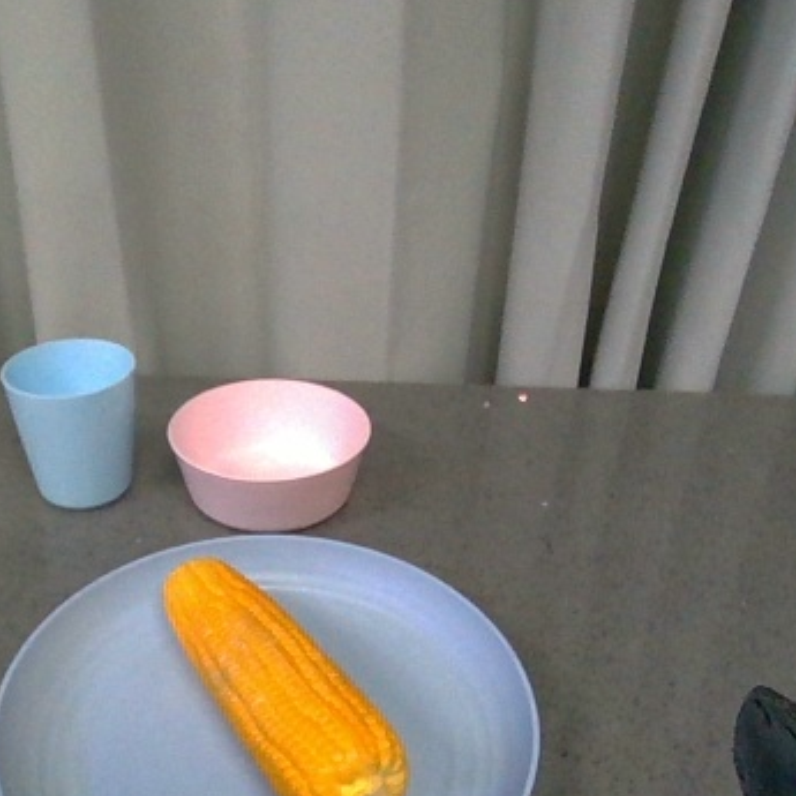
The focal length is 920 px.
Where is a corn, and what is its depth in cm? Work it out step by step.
Location: (319, 741)
Opposite edges: (233, 729), (329, 660)
Apparent size = √((329 − 233)² + (729 − 660)²) = 118 px
Real size ≈ 4.7 cm
Distance from the camera = focal length × real size ÷ apparent size = 920 × 4.7 ÷ 118 = 36.6 cm
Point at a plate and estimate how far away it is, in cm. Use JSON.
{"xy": [130, 794], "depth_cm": 37.5}
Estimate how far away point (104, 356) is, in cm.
56.8
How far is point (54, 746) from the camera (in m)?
0.388
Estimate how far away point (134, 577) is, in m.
0.459
